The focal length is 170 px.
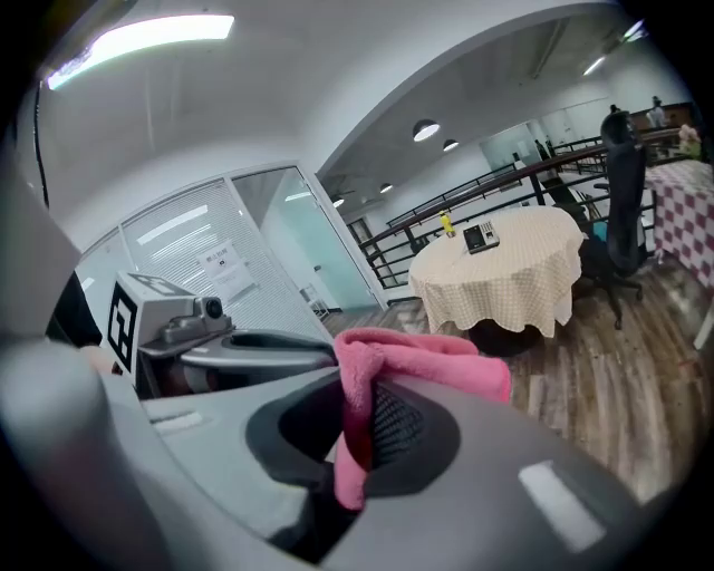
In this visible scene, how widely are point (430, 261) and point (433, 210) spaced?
1.005 metres

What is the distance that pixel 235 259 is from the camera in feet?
4.781

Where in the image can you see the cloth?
(417, 359)

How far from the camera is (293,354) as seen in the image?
0.373ft

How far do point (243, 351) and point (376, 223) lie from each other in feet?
29.706

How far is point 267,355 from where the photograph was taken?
0.106m

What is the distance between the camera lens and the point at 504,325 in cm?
58.7

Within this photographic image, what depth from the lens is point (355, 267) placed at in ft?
8.431

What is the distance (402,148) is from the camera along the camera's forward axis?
17.625 ft

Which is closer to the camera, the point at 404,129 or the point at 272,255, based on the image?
the point at 272,255

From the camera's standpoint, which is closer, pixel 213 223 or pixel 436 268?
pixel 436 268

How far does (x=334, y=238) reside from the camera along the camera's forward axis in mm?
2486

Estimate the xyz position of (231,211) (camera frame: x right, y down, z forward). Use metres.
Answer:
(-1.342, -0.757, 1.468)

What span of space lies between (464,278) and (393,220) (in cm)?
856.9

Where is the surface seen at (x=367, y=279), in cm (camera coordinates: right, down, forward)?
(15.5, -4.6, 260.1)

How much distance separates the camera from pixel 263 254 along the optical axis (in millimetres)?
1663

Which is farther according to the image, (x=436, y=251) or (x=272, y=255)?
(x=272, y=255)

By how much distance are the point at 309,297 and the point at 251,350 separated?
4.195 meters
